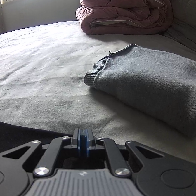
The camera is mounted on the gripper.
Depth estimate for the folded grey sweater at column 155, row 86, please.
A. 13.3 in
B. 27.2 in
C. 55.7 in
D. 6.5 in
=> D. 6.5 in
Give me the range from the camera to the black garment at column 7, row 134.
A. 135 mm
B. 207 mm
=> A. 135 mm
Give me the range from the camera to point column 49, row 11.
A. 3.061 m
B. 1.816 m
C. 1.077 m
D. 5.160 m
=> B. 1.816 m
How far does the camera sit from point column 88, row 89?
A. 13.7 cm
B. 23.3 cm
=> B. 23.3 cm
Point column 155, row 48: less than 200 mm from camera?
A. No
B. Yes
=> A. No
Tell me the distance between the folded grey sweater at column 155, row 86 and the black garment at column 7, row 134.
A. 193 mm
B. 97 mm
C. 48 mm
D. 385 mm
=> A. 193 mm
